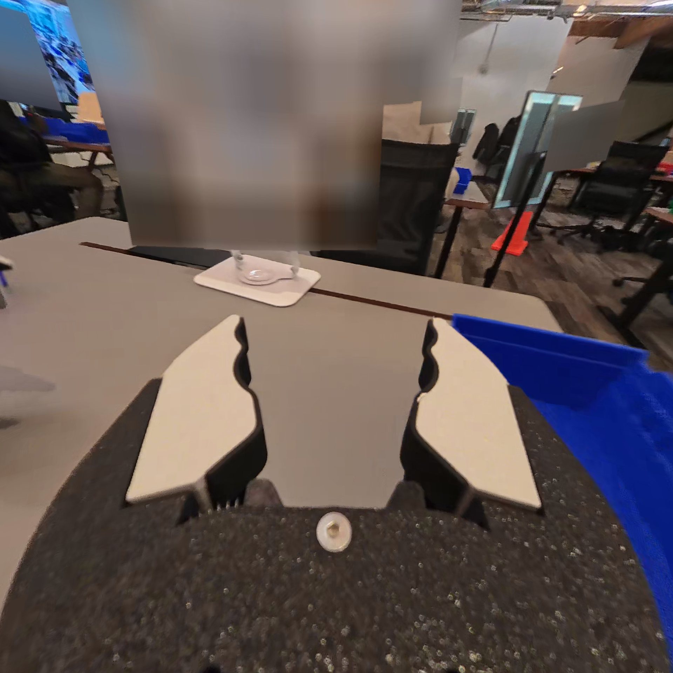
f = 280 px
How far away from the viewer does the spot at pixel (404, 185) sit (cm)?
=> 107.8
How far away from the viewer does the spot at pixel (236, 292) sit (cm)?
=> 54.5
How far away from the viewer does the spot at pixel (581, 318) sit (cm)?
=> 203.9
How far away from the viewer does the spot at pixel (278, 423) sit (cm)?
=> 32.8
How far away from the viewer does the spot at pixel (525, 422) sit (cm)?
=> 7.5
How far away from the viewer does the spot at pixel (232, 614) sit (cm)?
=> 4.0
